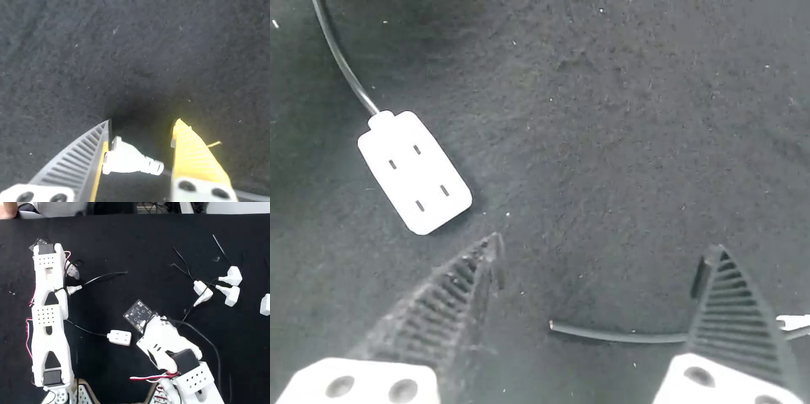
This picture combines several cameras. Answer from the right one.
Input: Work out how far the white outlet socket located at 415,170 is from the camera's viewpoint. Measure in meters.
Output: 0.169 m.
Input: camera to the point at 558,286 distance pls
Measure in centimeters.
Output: 18.9 cm.
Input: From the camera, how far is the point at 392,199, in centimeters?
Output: 16.7 cm.
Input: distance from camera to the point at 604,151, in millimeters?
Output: 203 mm.
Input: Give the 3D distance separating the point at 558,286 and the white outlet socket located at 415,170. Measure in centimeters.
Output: 8.8 cm.
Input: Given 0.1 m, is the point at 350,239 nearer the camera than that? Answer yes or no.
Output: No.
